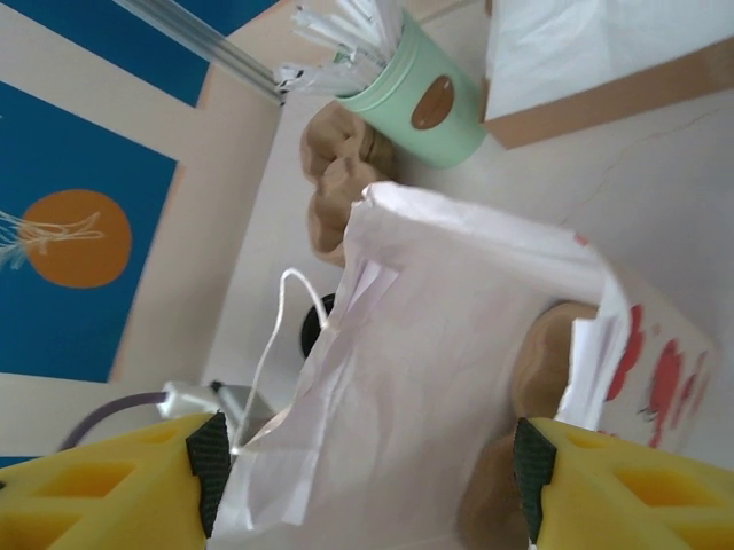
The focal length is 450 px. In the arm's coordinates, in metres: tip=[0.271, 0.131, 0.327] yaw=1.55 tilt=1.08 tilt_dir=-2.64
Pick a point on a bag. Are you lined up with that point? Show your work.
Bag: pixel (362, 466)
Spot straight below the gripper: (683, 457)
Offset right in the picture ≈ -0.139 m
Offset up in the picture ≈ -0.006 m
Picture right, in the arm's axes = (cos(yaw), sin(yaw)) = (cos(1.55), sin(1.55)) = (0.021, 1.000)
Picture up, in the arm's axes = (-sin(yaw), cos(yaw)) = (-1.000, 0.021)
Move = offset right × picture right + offset up × picture up = -0.139 × (0.021, 1.000) + (-0.006) × (-1.000, 0.021) = (0.003, -0.139) m
New position = tip + move = (0.271, 0.131) + (0.003, -0.139) = (0.274, -0.008) m
Distance to move = √(0.003² + (-0.139)²) = 0.139 m
Lined up (within 0.02 m)? 0.139 ≥ 0.02, so no
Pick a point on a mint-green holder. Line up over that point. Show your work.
Mint-green holder: pixel (388, 103)
Spot straight below the gripper: (683, 457)
Offset right in the picture ≈ -0.150 m
Offset up in the picture ≈ 0.318 m
Picture right, in the arm's axes = (cos(yaw), sin(yaw)) = (cos(1.55), sin(1.55)) = (0.021, 1.000)
Picture up, in the arm's axes = (-sin(yaw), cos(yaw)) = (-1.000, 0.021)
Move = offset right × picture right + offset up × picture up = -0.150 × (0.021, 1.000) + 0.318 × (-1.000, 0.021) = (-0.321, -0.143) m
New position = tip + move = (0.271, 0.131) + (-0.321, -0.143) = (-0.050, -0.012) m
Distance to move = √((-0.321)² + (-0.143)²) = 0.351 m
Lined up before moving (within 0.02 m)? 0.351 ≥ 0.02, so no
